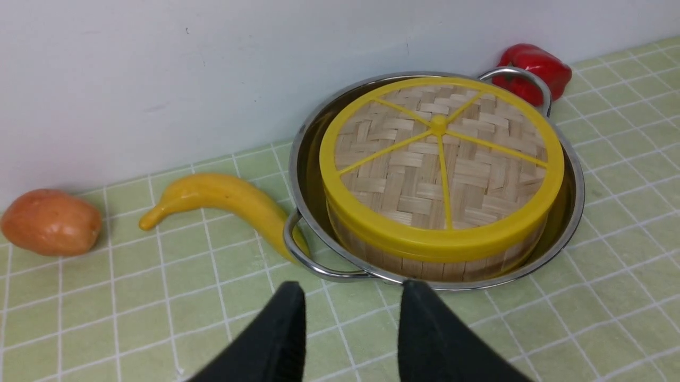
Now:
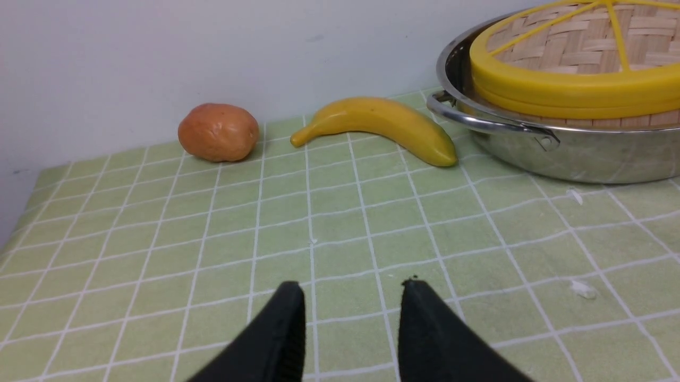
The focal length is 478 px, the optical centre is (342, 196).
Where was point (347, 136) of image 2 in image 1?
[202, 212]
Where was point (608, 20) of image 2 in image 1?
[437, 158]
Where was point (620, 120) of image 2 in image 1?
[443, 264]
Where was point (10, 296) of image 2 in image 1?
out of view
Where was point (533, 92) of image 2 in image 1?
[375, 235]
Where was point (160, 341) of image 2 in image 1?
out of view
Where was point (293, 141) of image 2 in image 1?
[142, 226]
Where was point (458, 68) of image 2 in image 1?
[309, 160]
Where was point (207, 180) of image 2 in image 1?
[48, 283]
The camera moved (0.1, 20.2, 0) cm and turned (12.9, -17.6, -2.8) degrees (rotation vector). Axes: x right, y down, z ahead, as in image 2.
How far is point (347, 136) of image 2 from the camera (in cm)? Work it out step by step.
Match in image 1: (202, 212)
Lens distortion: small
Corrected for the turn = (202, 212) rotated by (-12.9, 17.6, 2.8) degrees = (348, 317)
Parallax in y = 317 - 136 = 181 px
Pixels from centre = 317 - 196 = 121 px
Depth = (focal length × move down - pixels from centre × move ahead) / parallax = (478 × 20.2 - 121 × 0) / 181 = (9655.6 - 0) / 181 = 9655.6 / 181 = 53.3 cm
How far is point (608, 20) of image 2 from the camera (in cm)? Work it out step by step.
Match in image 1: (437, 158)
Lens distortion: small
Corrected for the turn = (437, 158) rotated by (-12.9, 17.6, 2.8) degrees = (607, 278)
Parallax in y = 278 - 20 = 258 px
Pixels from centre = 278 - 196 = 82 px
Depth = (focal length × move down - pixels from centre × move ahead) / parallax = (478 × 20.2 - 82 × 0) / 258 = (9655.6 - 0) / 258 = 9655.6 / 258 = 37.4 cm
